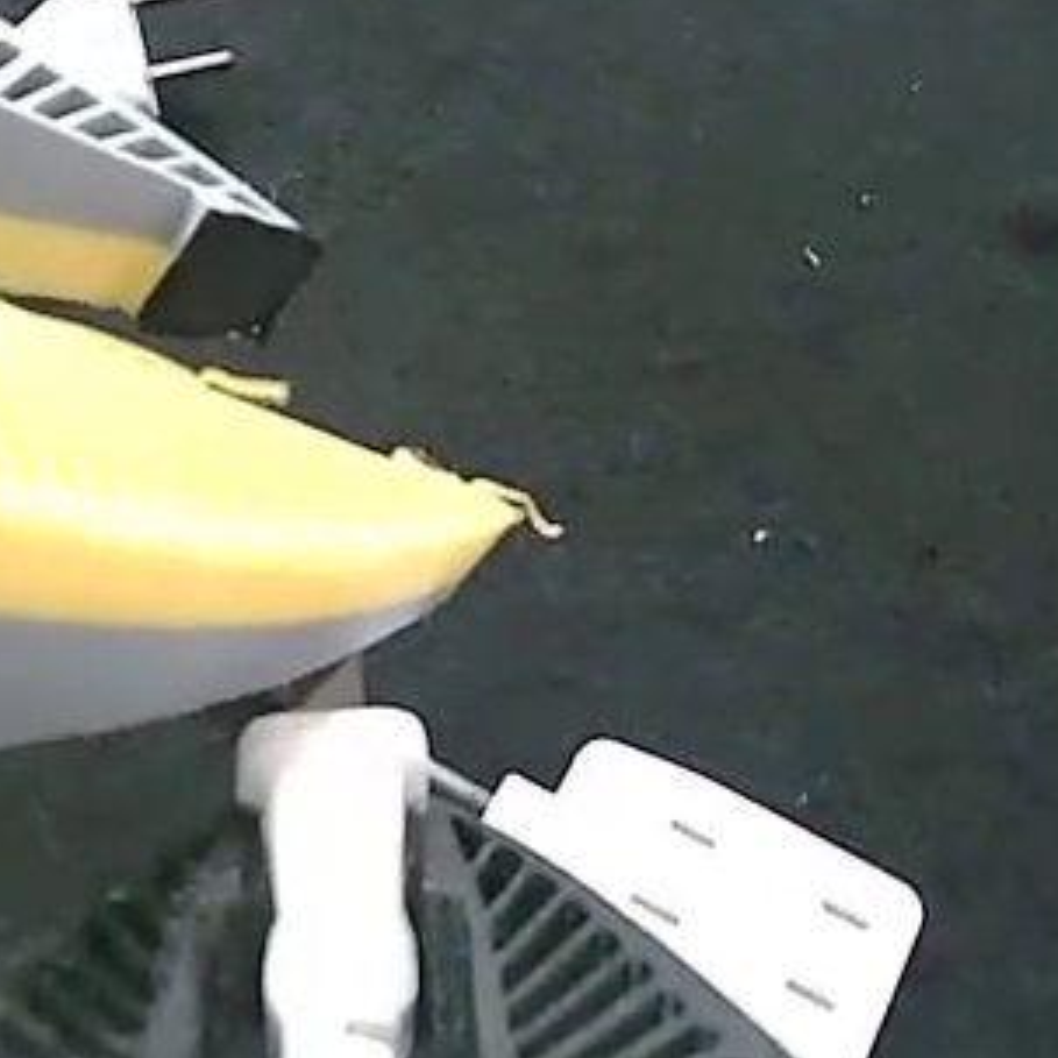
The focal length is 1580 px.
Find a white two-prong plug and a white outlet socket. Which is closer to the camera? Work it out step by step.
White two-prong plug: at (92, 40), depth ≈ 27.1 cm
White outlet socket: at (710, 899), depth ≈ 20.3 cm
Comparison: 20.3 < 27.1
Closer to the camera: white outlet socket
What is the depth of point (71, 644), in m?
0.097
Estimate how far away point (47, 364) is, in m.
0.099
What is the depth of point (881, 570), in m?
0.254
